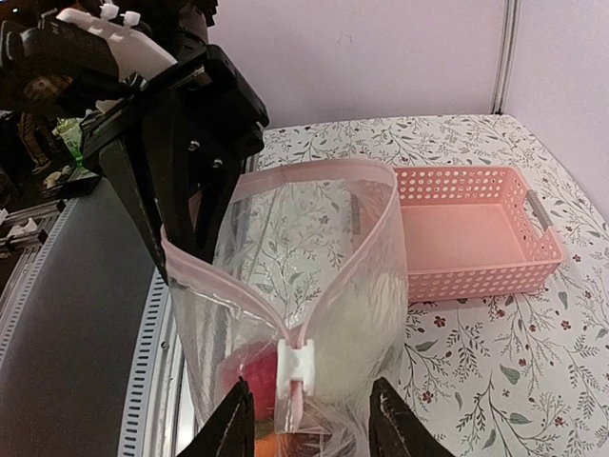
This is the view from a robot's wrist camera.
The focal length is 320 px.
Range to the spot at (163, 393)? It's roughly 14.2 in from the lens.
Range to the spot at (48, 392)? It's roughly 14.0 in from the lens.
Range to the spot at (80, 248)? It's roughly 22.8 in from the lens.
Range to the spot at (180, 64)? It's roughly 5.4 in from the lens.
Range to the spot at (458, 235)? It's roughly 19.1 in from the lens.
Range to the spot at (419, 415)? It's roughly 12.3 in from the lens.
